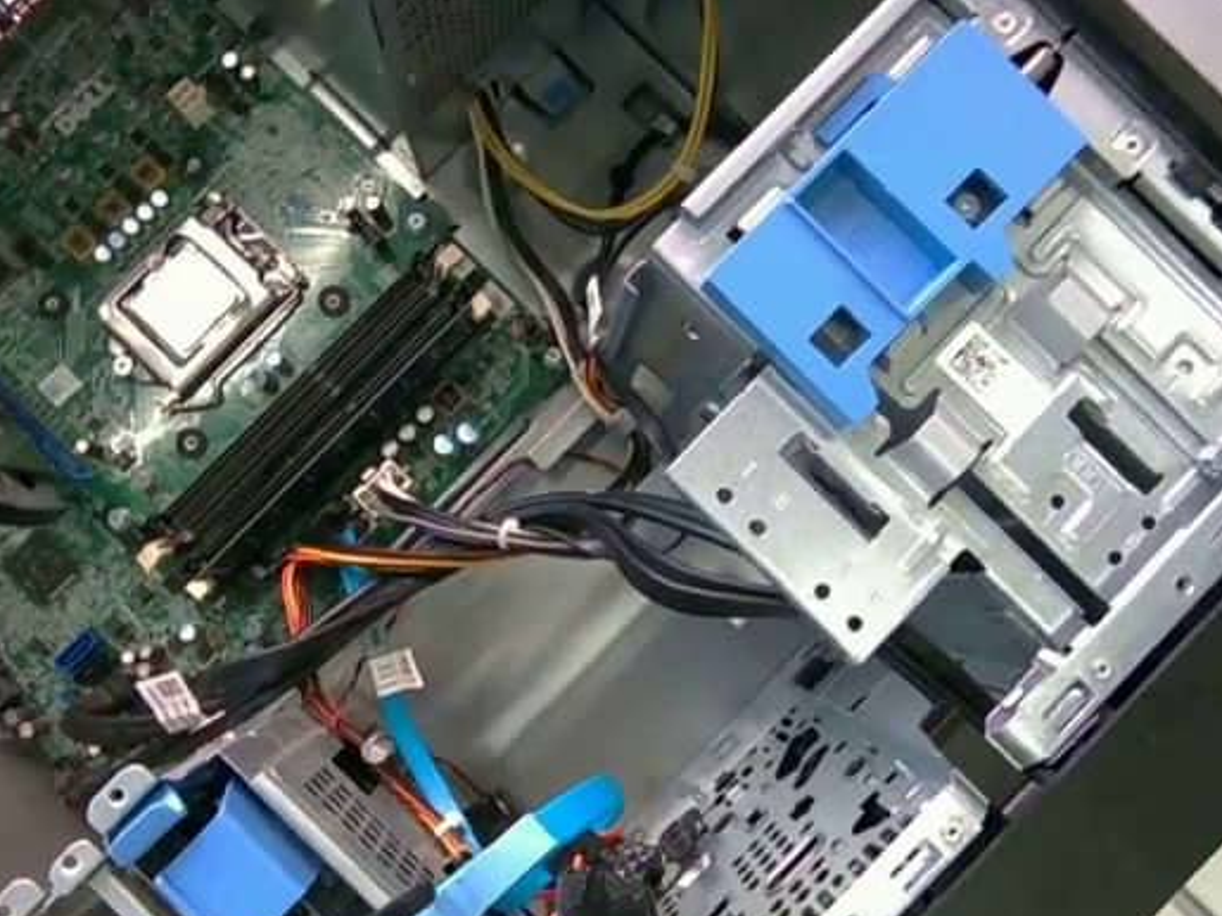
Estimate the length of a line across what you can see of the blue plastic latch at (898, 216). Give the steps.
Actual size: about 8.2 cm
Edges: (766, 349), (1031, 84)
Size in pixels = sqrt((1031 - 766)^2 + (349 - 84)^2) = 375 px
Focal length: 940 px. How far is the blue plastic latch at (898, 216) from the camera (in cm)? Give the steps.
Distance = focal length * actual size / size in pixels = 940 * 8.2 / 375 = 20.6 cm
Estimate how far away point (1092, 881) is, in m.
0.193
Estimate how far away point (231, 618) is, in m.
0.346
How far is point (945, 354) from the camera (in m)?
0.207
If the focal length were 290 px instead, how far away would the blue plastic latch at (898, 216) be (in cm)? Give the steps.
Distance = focal length * actual size / size in pixels = 290 * 8.2 / 375 = 6.3 cm
